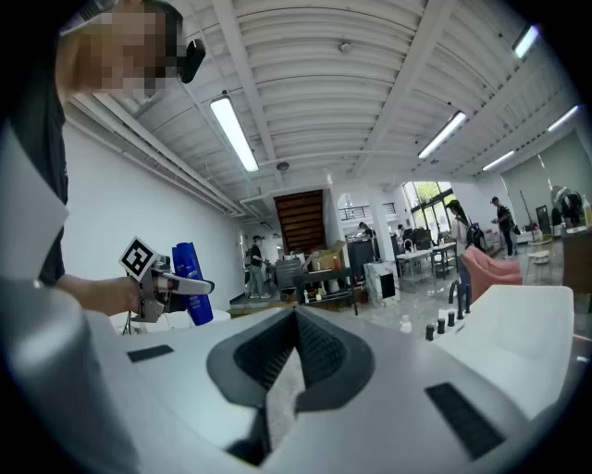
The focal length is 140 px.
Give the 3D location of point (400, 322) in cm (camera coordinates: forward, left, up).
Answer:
(152.3, -143.7, -119.7)

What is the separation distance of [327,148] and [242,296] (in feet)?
13.45

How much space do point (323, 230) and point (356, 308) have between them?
8.672 feet

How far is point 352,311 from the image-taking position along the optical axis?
2.33 meters

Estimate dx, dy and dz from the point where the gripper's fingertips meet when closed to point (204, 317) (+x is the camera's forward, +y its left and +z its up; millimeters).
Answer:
(136, 195, -118)

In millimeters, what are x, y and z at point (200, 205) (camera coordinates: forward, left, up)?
(2441, 1994, 671)

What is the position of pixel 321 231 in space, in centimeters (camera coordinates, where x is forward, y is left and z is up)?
(436.9, -73.2, 19.5)

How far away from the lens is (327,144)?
2097 mm

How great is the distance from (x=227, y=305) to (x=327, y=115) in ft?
13.10

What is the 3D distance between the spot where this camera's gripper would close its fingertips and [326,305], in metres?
2.93

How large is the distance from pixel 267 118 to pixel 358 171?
2.09 m

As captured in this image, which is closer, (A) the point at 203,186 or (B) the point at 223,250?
(A) the point at 203,186

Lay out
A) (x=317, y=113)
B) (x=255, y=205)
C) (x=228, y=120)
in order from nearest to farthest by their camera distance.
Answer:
(x=228, y=120), (x=317, y=113), (x=255, y=205)

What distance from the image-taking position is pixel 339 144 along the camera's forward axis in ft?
6.94

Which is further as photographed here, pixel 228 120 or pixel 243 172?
pixel 243 172

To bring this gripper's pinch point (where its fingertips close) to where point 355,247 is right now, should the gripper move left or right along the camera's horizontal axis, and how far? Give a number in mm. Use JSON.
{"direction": "right", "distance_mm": 1278}

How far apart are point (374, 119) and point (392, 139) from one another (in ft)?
2.31

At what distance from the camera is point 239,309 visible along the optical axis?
2744 mm

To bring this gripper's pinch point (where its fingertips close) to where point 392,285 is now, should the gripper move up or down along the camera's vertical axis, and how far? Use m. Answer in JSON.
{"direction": "down", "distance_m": 0.815}

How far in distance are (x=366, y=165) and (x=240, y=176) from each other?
108.61 inches

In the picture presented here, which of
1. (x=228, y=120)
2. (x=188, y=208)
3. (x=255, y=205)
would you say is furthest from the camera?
(x=255, y=205)

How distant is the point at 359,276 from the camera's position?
287.3 cm

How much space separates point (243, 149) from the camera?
152.2 centimetres

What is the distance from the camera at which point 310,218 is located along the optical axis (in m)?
4.06

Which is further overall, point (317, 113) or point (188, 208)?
point (188, 208)

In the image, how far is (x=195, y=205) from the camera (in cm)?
229.4

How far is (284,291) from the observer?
3.01 metres
